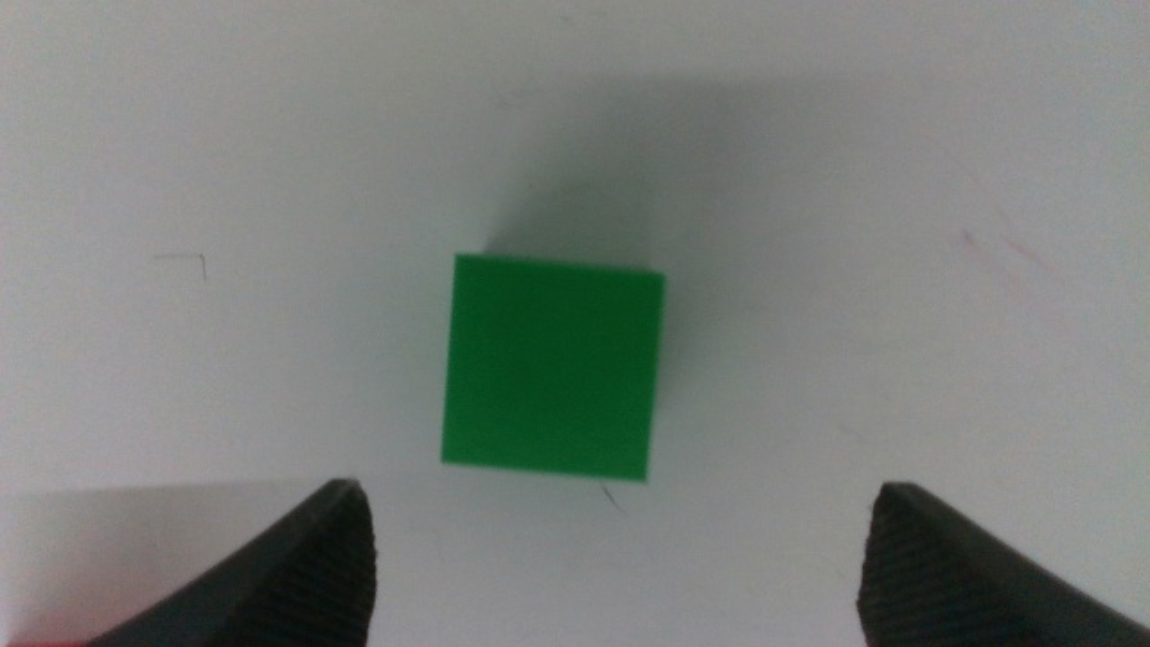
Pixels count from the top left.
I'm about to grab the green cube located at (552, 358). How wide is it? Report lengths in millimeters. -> Best guess: 48 millimeters.
